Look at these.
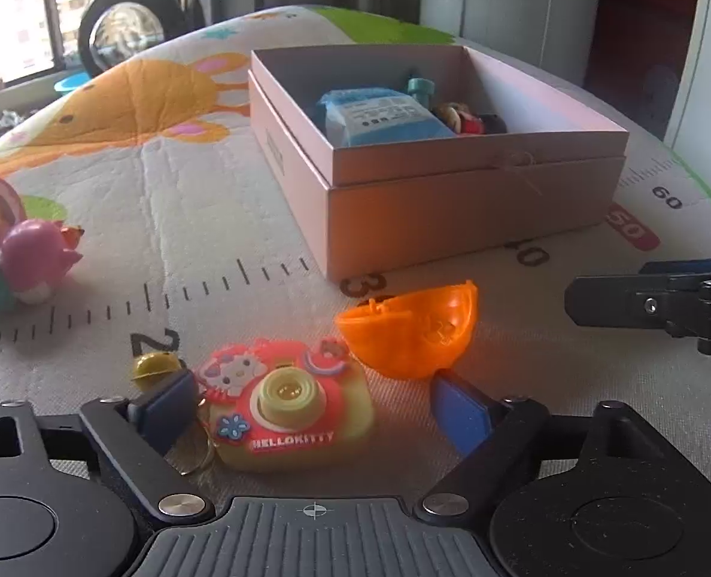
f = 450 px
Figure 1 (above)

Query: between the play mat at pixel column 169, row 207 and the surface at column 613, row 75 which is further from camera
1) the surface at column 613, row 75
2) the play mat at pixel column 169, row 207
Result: 1)
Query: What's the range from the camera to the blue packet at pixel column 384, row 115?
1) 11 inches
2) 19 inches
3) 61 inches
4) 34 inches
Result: 1)
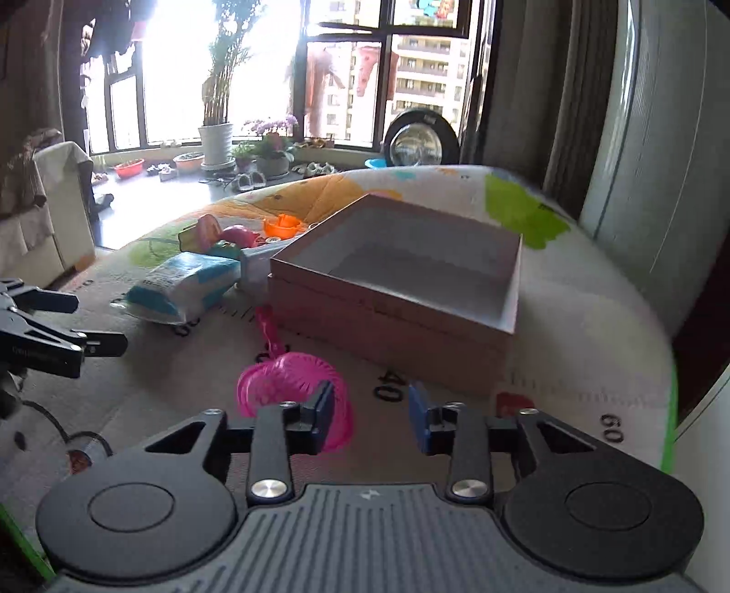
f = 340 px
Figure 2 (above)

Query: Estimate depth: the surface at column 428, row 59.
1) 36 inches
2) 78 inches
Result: 2)
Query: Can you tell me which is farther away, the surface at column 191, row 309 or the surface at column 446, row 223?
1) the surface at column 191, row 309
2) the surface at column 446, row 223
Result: 2)
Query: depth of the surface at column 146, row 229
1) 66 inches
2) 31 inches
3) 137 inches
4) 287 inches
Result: 1)
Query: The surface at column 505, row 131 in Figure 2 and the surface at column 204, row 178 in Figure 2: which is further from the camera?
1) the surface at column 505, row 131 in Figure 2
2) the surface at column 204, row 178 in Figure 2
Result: 2)
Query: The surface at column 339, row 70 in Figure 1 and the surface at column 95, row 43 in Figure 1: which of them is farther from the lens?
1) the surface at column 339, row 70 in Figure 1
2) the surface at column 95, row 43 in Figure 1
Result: 2)
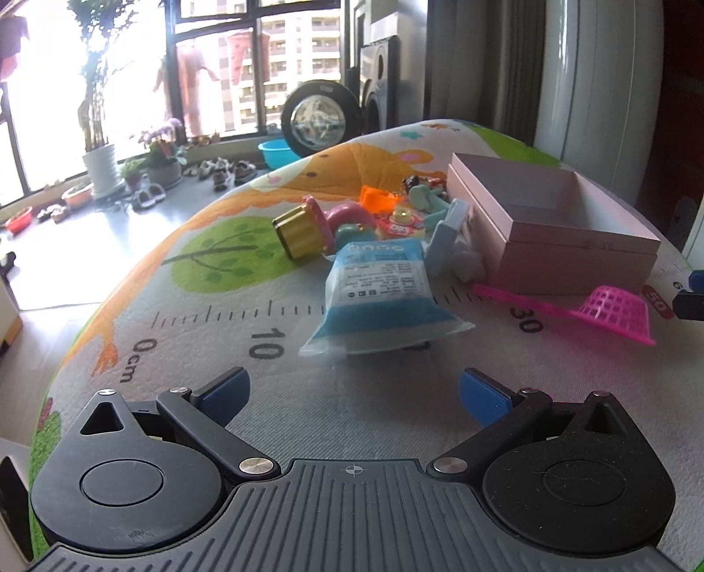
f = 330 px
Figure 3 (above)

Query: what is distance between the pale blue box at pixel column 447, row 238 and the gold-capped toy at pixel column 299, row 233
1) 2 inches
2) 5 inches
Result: 2)
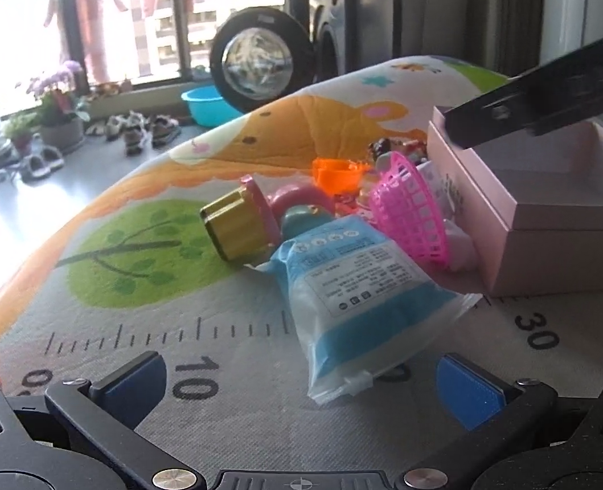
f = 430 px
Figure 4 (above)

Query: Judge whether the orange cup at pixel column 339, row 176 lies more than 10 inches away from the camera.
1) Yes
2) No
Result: 1)
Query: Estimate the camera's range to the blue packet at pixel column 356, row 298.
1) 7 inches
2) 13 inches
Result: 1)
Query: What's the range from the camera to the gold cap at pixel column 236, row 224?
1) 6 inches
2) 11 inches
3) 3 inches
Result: 2)
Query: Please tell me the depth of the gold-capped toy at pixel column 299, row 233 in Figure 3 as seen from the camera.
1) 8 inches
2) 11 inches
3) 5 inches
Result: 2)
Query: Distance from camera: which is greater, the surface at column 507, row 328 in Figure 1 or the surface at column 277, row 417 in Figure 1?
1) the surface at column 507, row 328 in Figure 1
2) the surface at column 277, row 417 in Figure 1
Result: 1)
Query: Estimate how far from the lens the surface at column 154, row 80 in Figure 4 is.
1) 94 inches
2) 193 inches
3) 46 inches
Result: 1)
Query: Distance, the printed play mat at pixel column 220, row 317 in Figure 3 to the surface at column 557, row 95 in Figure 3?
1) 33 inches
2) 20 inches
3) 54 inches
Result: 1)
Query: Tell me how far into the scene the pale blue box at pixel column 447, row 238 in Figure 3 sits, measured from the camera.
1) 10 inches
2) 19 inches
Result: 1)
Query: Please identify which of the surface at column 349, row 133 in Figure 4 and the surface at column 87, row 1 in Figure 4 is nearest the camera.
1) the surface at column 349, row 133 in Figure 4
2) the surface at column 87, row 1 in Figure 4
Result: 1)
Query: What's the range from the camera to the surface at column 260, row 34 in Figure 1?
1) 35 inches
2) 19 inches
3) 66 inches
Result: 2)
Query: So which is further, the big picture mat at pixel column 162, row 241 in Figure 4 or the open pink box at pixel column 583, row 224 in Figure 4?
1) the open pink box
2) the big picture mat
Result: 2)
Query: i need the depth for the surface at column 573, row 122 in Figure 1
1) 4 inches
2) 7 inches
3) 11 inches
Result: 3)
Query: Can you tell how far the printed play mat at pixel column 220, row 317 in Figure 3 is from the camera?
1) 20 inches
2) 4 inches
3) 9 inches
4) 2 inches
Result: 3)
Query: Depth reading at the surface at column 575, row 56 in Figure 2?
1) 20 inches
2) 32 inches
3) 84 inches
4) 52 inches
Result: 1)
